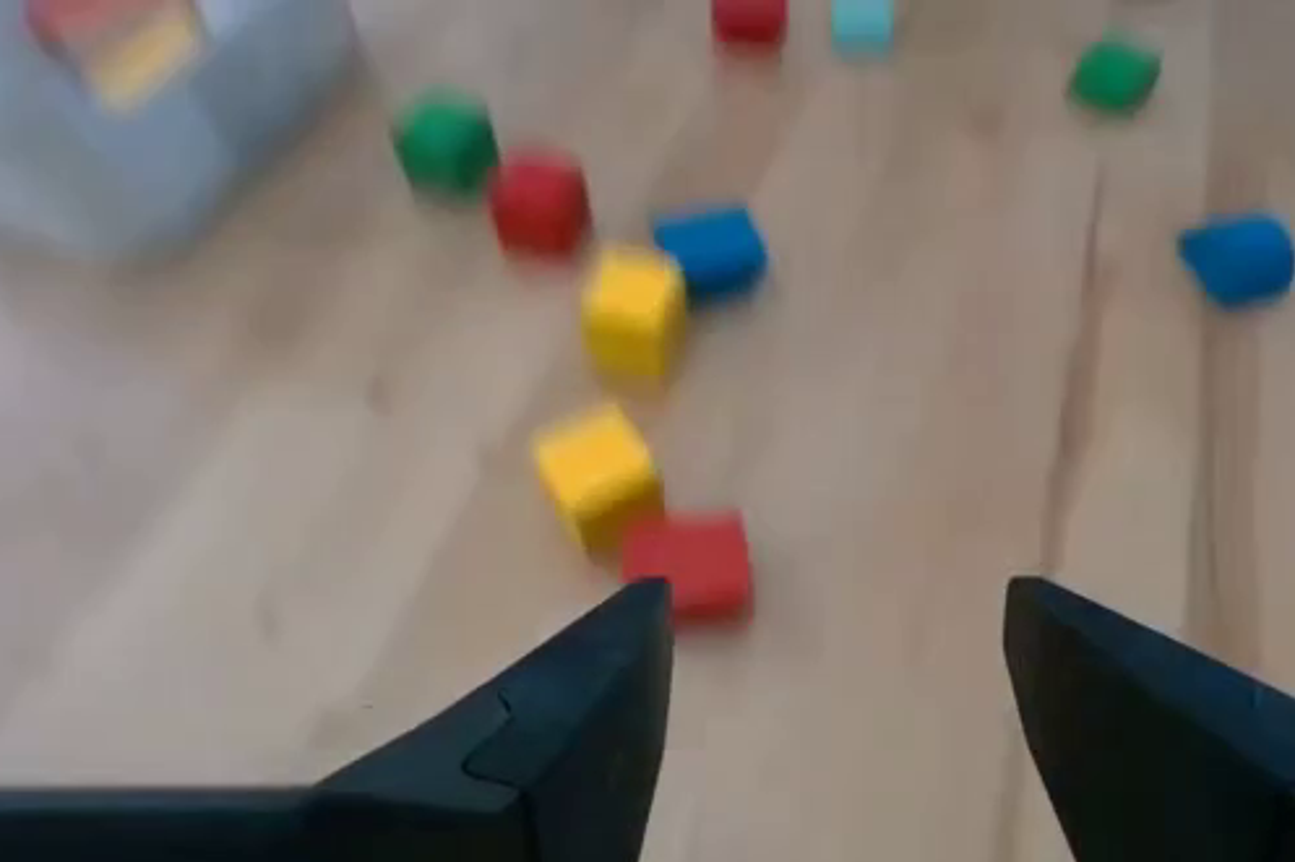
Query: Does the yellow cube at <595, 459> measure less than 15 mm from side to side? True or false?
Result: false
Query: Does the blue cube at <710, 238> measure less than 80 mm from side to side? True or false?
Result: true
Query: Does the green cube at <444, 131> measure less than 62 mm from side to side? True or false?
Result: true
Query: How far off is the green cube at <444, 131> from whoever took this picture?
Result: 343 mm
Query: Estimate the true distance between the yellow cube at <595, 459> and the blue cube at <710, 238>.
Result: 113 mm
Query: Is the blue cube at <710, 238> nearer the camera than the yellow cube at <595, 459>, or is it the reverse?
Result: the yellow cube
